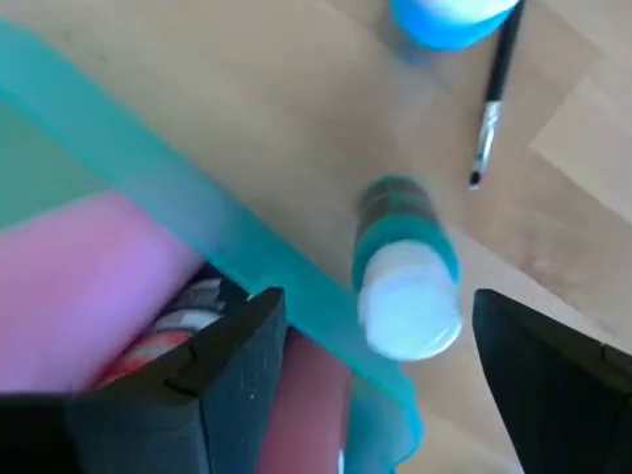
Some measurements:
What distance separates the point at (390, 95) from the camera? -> From the look of it, the point at (390, 95) is 18.4 cm from the camera.
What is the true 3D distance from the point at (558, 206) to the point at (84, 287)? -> The point at (558, 206) and the point at (84, 287) are 19.1 cm apart.
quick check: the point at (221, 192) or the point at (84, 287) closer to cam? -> Out of the point at (221, 192) and the point at (84, 287), closest to the camera is the point at (84, 287).
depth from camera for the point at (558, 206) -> The range from the camera to the point at (558, 206) is 19.0 cm.
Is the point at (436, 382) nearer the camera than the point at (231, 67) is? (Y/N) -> N
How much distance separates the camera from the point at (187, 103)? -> The point at (187, 103) sits 19.7 cm from the camera.
